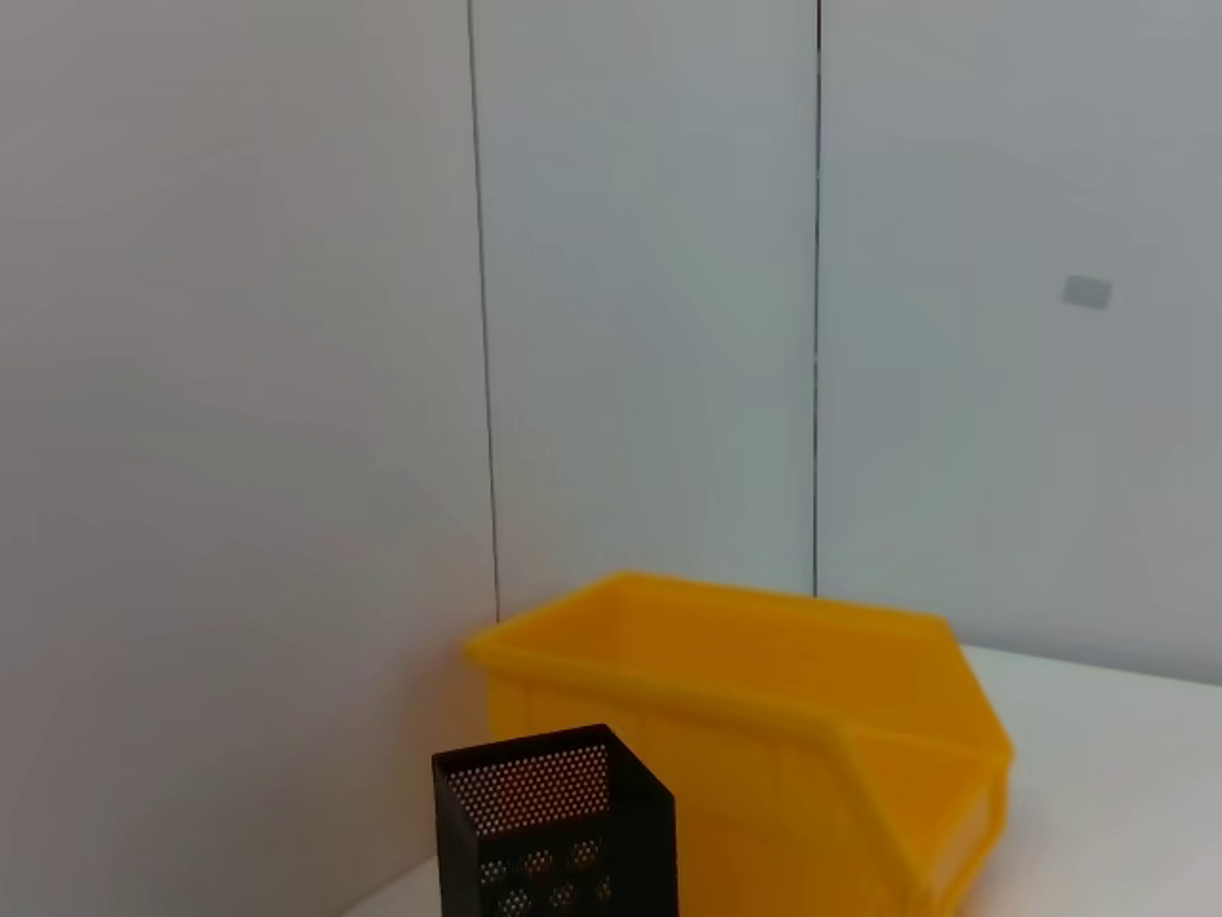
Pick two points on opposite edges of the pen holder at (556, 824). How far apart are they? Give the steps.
Real span ≈ 8.7 cm
Opposite edges: (436, 820), (674, 820)
Apparent span = 674 − 436 = 238 px
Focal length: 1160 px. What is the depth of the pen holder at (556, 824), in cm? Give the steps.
Distance = focal length × real span / apparent span = 1160 × 8.7 / 238 = 42.4 cm
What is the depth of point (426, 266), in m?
0.554
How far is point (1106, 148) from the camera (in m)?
0.796
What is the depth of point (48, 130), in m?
0.392
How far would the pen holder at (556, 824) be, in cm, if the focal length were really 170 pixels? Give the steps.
Distance = focal length × real span / apparent span = 170 × 8.7 / 238 = 6.2 cm
